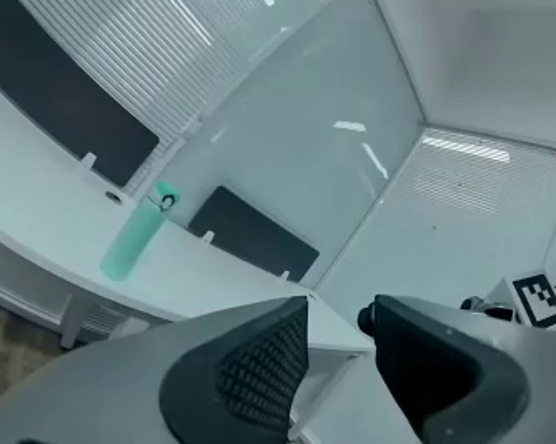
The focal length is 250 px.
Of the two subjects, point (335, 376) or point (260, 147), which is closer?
point (260, 147)

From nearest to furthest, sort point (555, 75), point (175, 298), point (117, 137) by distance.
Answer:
point (175, 298) → point (117, 137) → point (555, 75)

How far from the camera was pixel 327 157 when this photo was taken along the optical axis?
138.3cm

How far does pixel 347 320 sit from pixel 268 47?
1.589m

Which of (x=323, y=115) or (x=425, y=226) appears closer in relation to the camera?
(x=323, y=115)

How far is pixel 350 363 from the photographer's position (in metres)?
1.330

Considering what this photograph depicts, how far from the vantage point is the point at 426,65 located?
4.717 ft

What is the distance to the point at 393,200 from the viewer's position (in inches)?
65.76

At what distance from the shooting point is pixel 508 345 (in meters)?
0.054

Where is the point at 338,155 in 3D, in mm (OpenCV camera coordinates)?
(351, -393, 1419)

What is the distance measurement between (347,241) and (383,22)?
1.518 metres

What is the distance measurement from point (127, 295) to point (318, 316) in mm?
995

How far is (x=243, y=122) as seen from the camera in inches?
42.82

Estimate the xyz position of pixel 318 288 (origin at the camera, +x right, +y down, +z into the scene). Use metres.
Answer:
(0.275, 0.476, 1.775)

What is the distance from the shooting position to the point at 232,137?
1094 millimetres

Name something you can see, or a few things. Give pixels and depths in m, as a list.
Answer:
- cup (139, 231): 0.509 m

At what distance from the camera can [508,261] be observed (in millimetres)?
1005

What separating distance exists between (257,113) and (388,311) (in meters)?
1.142
